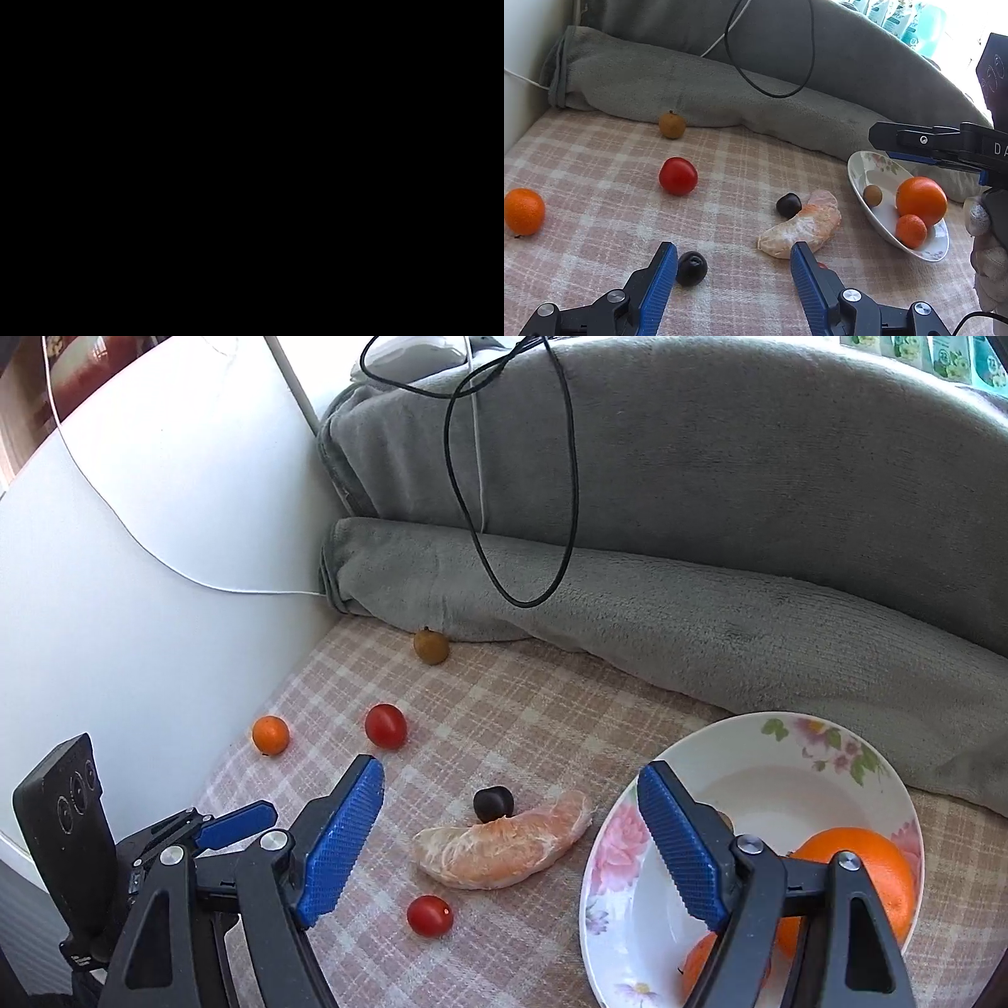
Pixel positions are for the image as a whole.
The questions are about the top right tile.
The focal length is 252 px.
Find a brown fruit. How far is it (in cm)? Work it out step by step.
Pixel: (672, 124)
Endpoints: (665, 137), (677, 113)
Size in pixels = √((677 − 665)² + (137 − 113)²) = 27 px
Real size ≈ 2.8 cm
Depth = focal length × real size / size in pixels = 252 × 2.8 / 27 = 26.1 cm
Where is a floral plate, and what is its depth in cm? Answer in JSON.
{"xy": [860, 175], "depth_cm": 28.9}
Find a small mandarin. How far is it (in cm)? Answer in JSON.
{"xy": [910, 230], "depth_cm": 22.3}
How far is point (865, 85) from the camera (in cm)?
31.2
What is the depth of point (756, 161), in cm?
28.0
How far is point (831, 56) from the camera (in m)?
0.286
